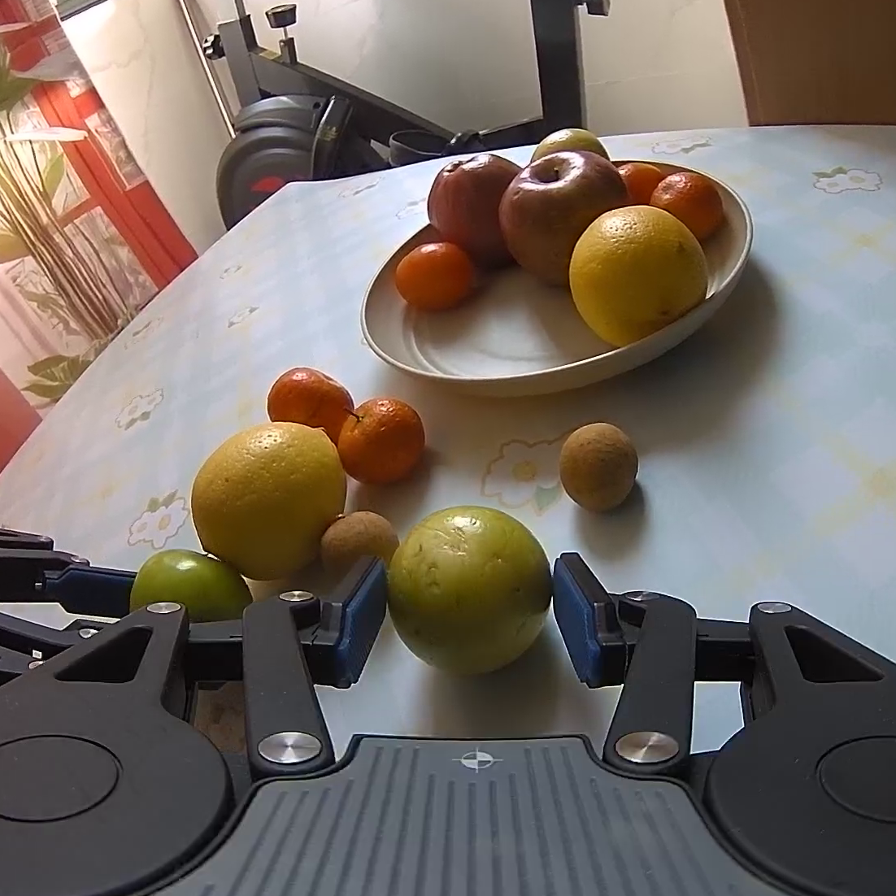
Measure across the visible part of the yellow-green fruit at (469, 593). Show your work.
Physical size ≈ 4.1 cm
Edges: (465, 506), (473, 674)
Apparent size = sqrt((473 - 465)^2 + (674 - 506)^2) = 168 px
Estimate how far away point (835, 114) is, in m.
0.374
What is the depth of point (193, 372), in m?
0.389
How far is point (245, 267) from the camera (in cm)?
49.8
